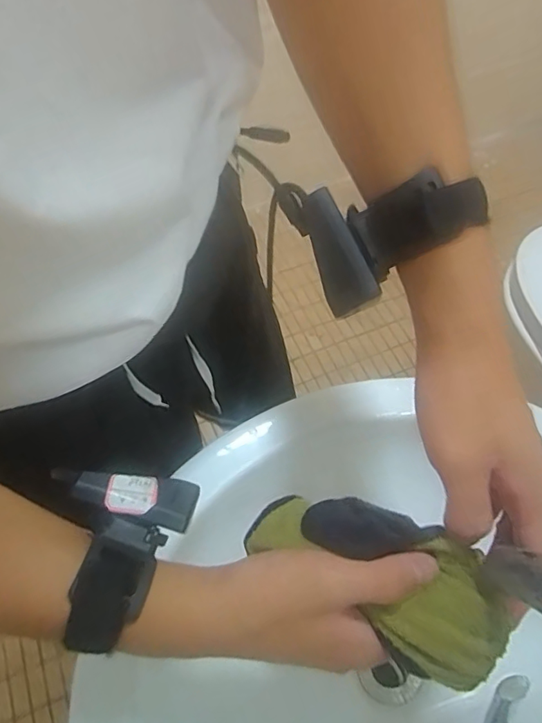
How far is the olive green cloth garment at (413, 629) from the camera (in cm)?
31.4
